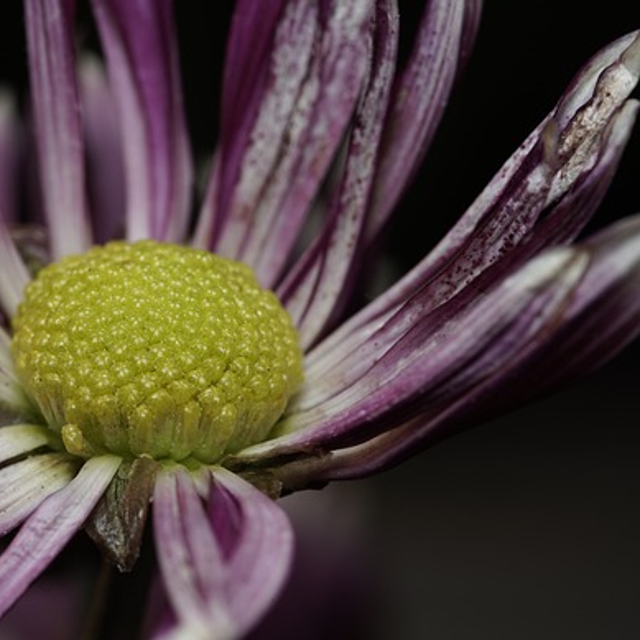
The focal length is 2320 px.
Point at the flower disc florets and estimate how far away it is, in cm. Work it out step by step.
Pixel: (157, 351)
Edges: (15, 331), (301, 374)
Apparent size = √((301 - 15)² + (374 - 331)²) = 289 px
True size ≈ 1.4 cm
Distance from the camera = focal length · true size / apparent size = 2320 · 1.4 / 289 = 11.2 cm
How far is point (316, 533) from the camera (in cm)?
14.4
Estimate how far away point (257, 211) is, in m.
0.118
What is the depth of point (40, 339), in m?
0.110
